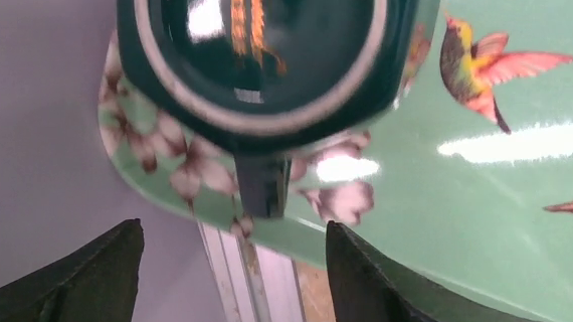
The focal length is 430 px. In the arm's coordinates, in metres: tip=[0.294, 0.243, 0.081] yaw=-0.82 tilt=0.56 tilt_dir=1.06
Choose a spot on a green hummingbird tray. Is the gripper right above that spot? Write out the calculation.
Green hummingbird tray: at (503, 183)
Going straight down, the gripper lands at: (264, 172)
Offset right in the image ≈ 0.108 m
Offset up in the image ≈ 0.000 m
Image right, in the arm's axes = (cos(yaw), sin(yaw)) = (cos(-0.82), sin(-0.82)) = (0.682, -0.731)
Image up, in the arm's axes = (-sin(yaw), cos(yaw)) = (0.731, 0.682)
Move = offset right × image right + offset up × image up = 0.108 × (0.682, -0.731) + 0.000 × (0.731, 0.682) = (0.074, -0.079) m
New position = tip + move = (0.294, 0.243) + (0.074, -0.079) = (0.368, 0.164) m
Length of the move = √(0.074² + (-0.079)²) = 0.108 m
Lined up (within 0.02 m)? 0.108 ≥ 0.02, so no
